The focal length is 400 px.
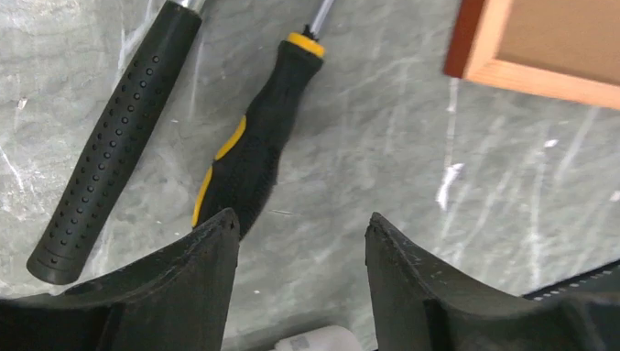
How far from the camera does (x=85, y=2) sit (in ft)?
0.482

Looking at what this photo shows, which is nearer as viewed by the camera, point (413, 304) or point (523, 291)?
point (413, 304)

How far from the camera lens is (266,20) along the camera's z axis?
171 millimetres

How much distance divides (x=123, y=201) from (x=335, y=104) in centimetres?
11.0

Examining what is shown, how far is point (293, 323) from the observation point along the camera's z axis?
245mm

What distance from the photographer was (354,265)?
0.243 m

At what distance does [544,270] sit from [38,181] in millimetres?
349

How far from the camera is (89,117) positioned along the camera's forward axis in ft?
0.533

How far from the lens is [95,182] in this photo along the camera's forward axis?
0.518 feet

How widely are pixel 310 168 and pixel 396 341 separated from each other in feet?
0.405

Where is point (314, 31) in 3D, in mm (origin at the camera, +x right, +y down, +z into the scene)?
(2, -66, 179)

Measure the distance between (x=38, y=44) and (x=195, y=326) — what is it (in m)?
0.123

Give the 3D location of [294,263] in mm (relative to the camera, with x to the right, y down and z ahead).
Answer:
(-9, 50, 226)

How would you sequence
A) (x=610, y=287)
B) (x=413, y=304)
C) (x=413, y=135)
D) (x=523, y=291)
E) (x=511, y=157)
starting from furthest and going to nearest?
(x=610, y=287) → (x=523, y=291) → (x=511, y=157) → (x=413, y=135) → (x=413, y=304)

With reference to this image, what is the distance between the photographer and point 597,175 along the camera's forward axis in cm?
29.3

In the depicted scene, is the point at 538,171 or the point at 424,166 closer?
the point at 424,166

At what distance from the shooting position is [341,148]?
0.683 feet
